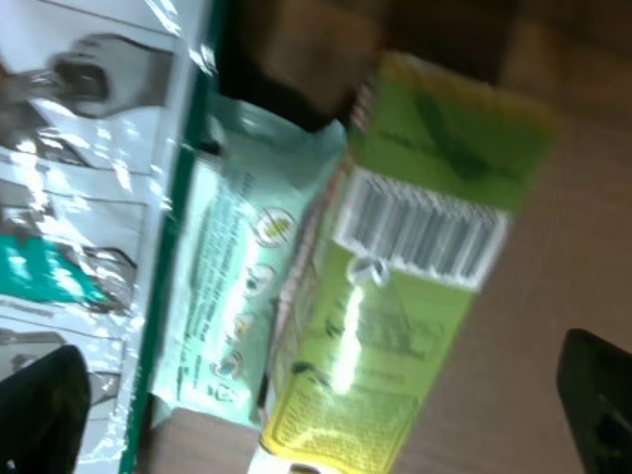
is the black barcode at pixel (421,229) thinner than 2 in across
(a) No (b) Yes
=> (b) Yes
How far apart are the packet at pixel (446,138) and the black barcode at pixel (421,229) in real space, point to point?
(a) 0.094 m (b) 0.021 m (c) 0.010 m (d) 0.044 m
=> (b) 0.021 m
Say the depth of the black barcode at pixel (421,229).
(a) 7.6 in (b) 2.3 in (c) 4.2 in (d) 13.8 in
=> (c) 4.2 in
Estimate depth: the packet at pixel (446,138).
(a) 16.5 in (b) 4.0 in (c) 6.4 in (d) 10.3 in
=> (b) 4.0 in
